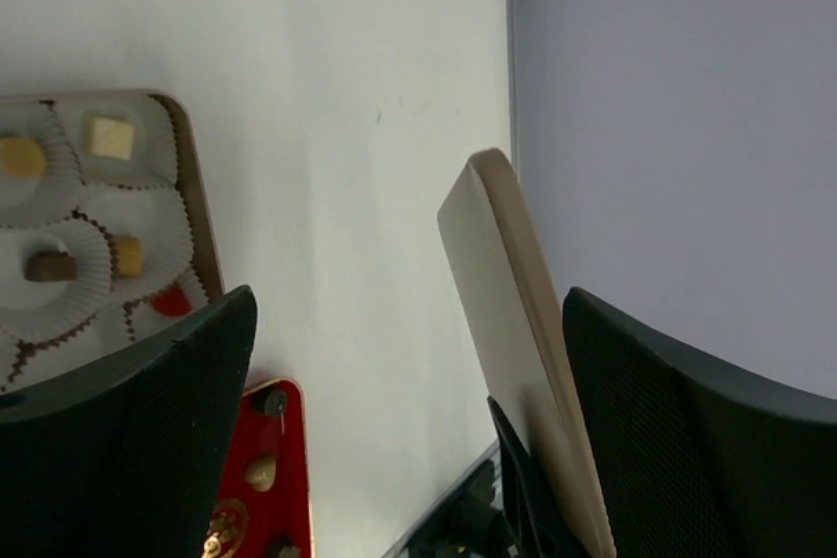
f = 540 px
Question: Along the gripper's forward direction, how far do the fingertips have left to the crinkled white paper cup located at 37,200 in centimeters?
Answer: about 12.7 centimetres

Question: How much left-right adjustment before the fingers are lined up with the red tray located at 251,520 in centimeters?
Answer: 14.3 centimetres left

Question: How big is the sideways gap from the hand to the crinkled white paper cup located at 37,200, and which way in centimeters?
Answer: 21.2 centimetres left

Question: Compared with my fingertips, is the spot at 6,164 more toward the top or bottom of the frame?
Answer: top

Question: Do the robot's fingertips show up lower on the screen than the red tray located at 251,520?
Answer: no

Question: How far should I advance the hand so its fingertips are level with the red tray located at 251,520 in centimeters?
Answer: about 2.4 centimetres

